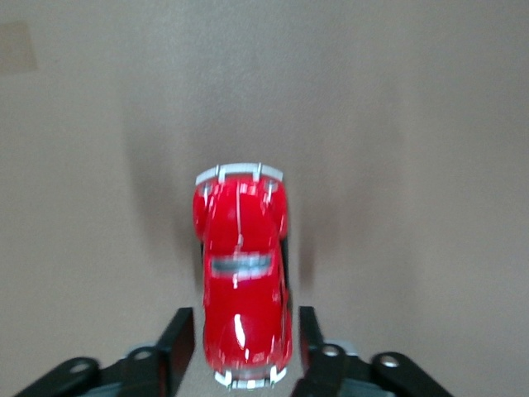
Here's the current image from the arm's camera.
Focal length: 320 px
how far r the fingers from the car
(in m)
about 0.069 m
